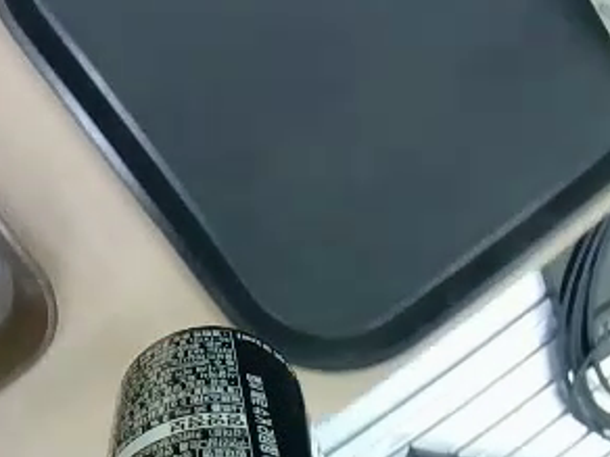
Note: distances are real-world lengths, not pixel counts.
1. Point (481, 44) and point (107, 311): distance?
~0.21 meters
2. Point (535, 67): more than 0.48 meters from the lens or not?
no
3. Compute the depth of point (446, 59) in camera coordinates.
~0.33 meters
